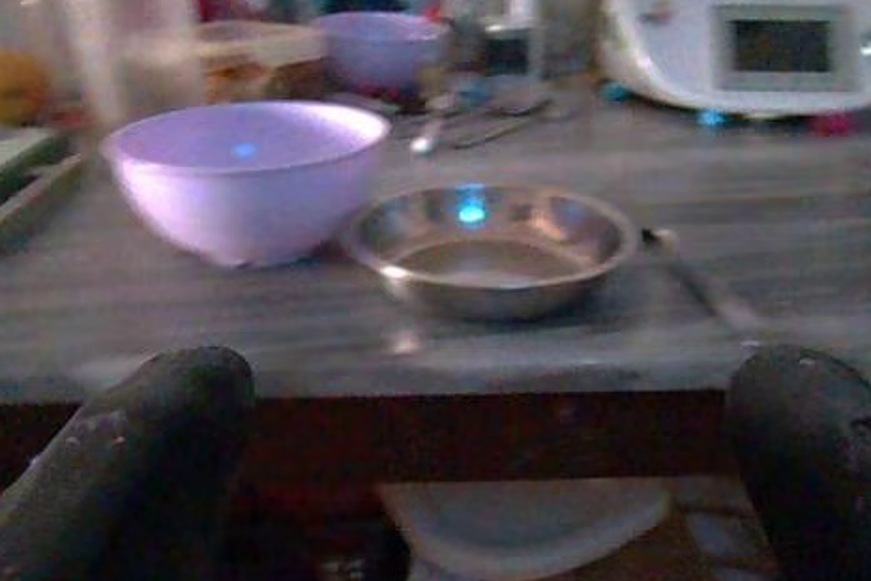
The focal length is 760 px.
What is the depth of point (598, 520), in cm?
80.5
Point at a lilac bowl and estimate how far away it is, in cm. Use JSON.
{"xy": [242, 182], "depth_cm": 33.1}
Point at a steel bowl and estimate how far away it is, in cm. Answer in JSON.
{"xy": [471, 252], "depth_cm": 39.2}
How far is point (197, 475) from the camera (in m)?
0.08
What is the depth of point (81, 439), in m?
0.07
